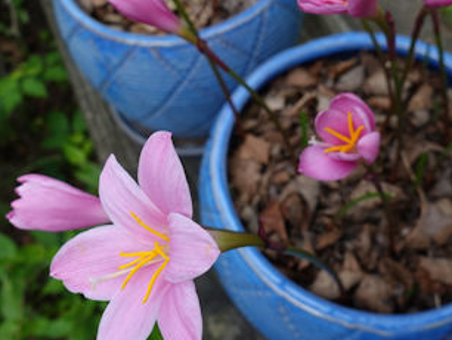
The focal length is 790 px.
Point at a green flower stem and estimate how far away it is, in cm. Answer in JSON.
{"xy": [259, 243], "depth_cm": 39.6}
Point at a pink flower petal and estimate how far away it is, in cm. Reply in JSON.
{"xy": [95, 260], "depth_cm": 38.0}
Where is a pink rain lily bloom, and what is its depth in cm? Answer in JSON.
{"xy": [53, 206], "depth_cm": 39.0}
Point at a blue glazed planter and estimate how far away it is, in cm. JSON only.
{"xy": [169, 58], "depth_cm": 59.4}
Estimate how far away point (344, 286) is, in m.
0.51
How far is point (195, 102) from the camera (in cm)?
64.0
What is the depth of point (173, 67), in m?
0.60
